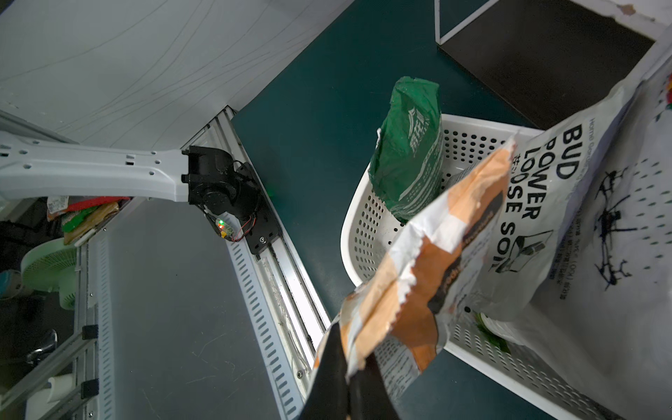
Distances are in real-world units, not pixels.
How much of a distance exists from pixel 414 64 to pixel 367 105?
11.9 cm

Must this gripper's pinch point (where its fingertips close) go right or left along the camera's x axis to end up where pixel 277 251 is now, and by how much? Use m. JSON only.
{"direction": "left", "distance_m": 0.120}

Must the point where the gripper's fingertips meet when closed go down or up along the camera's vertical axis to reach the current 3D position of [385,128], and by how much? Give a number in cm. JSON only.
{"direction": "up", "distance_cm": 11.6}

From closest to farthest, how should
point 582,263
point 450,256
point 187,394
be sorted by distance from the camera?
1. point 450,256
2. point 582,263
3. point 187,394

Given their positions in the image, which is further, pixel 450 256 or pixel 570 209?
pixel 570 209

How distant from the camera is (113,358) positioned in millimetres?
497

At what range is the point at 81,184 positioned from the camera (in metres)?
0.294

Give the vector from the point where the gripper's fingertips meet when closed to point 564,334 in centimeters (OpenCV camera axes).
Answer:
(15.4, 3.2, 6.8)

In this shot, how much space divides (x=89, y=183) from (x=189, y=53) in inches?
15.05

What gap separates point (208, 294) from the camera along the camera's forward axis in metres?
0.464

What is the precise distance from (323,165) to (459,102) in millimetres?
266

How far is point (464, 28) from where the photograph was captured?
1.501ft

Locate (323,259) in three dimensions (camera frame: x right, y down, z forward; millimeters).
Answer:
(-30, 85, 408)

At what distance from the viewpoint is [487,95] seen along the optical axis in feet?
1.311

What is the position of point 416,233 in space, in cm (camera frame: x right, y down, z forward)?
(2.2, 0.7, 7.0)

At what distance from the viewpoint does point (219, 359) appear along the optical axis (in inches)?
16.19

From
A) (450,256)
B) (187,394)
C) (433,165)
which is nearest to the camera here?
(450,256)

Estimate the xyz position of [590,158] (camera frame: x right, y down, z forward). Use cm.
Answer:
(17.5, -3.1, 16.5)

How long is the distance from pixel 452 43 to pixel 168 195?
21.88 inches

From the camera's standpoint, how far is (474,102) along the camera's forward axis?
404 millimetres

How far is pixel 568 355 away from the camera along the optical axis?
15.7 centimetres

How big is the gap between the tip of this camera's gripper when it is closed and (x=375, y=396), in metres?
0.037

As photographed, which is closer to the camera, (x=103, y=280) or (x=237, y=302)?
(x=237, y=302)

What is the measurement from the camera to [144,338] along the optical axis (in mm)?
486

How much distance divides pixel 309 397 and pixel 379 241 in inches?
12.80

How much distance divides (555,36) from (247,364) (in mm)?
719

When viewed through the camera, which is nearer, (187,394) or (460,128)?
(460,128)
